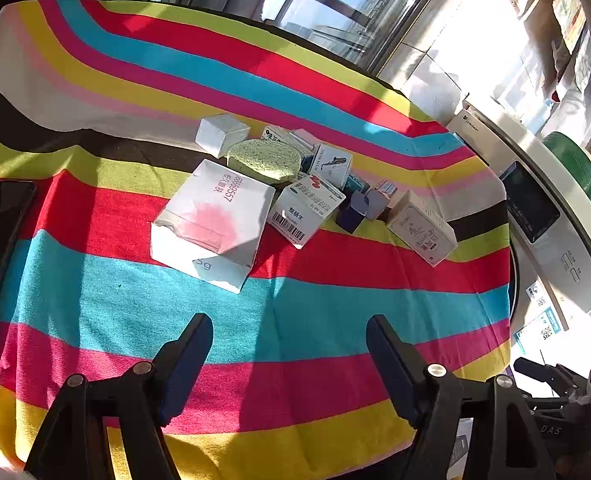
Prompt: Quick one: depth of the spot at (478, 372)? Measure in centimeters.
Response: 23.4 cm, roughly.

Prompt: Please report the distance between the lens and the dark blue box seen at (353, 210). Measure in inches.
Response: Somewhere near 10.5 in.

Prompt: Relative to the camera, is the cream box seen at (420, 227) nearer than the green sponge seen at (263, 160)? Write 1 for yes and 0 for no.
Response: 0

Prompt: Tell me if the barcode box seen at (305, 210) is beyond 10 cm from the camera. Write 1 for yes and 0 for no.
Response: 1

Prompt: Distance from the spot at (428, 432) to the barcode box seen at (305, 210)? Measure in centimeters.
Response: I'd say 17.5 cm.

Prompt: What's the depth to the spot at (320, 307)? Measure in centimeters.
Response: Roughly 19.5 cm.

